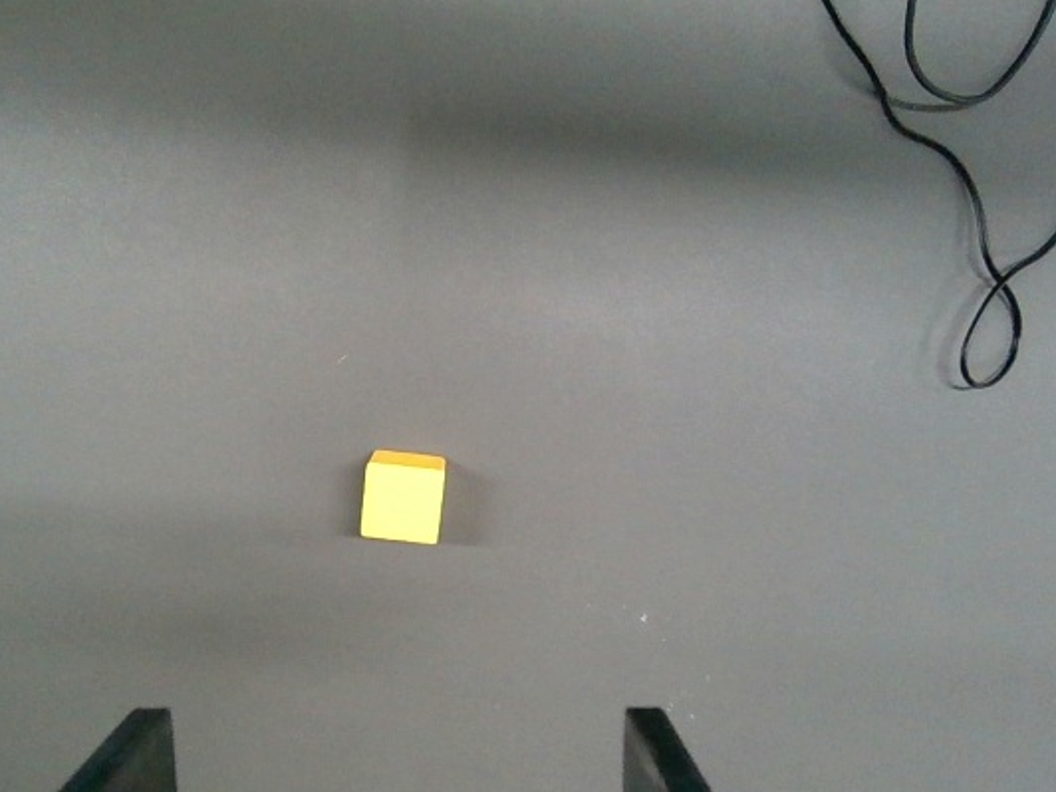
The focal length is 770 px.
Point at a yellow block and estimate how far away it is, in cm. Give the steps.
Location: (403, 489)
Edge pixels: (398, 539), (407, 454)
Size in pixels = sqrt((407 - 398)**2 + (539 - 454)**2) = 85 px
True size ~ 5.7 cm
Distance = focal length * true size / size in pixels = 770 * 5.7 / 85 = 51.6 cm
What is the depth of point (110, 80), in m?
0.502
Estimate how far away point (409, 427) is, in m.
0.541
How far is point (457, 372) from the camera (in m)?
0.534
